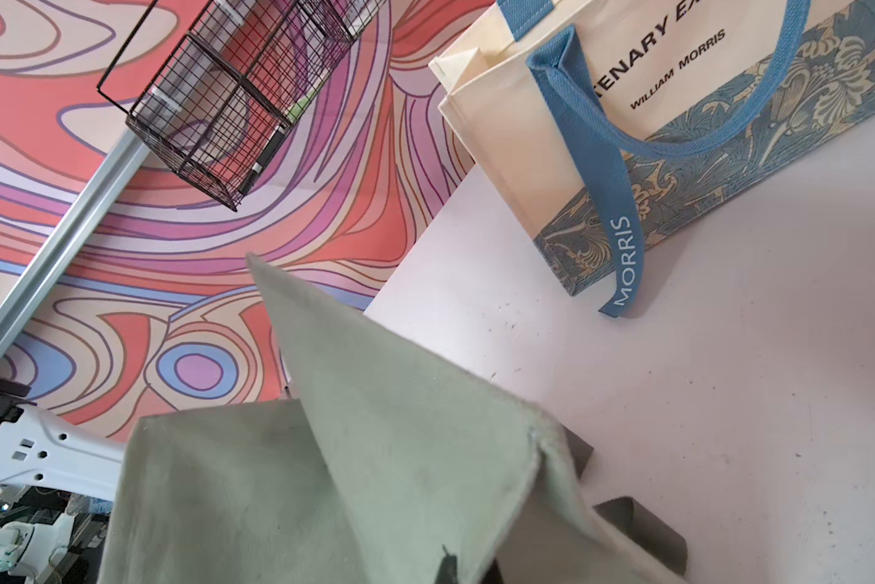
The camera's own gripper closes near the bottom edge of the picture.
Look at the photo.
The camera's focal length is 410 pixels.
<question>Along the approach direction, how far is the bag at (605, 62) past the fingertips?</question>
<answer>Looks like 316 mm.</answer>
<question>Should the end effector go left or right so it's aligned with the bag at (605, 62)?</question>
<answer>I'd say right.</answer>
